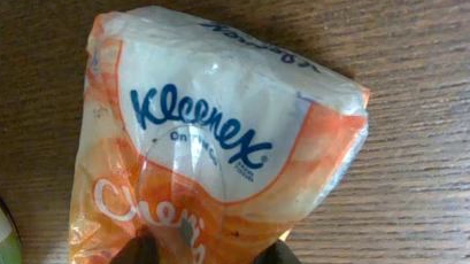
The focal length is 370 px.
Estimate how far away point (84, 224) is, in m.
0.094
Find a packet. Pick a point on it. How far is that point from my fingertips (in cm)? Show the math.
Where the fingertips would meet: pixel (199, 259), depth ≈ 9.5 cm
Packet: pixel (224, 127), depth ≈ 6.8 cm
Ahead = object depth - fingertip depth = 6.8 - 9.5 = -2.7 cm
Right of the fingertips ≈ 0.5 cm
Down from the fingertips ≈ -3.4 cm
Distance = √(ahead² + right² + down²) = √((-2.7)² + 0.5² + (-3.4)²) = 4.4 cm
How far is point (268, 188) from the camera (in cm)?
6.8
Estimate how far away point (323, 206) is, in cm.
9.5
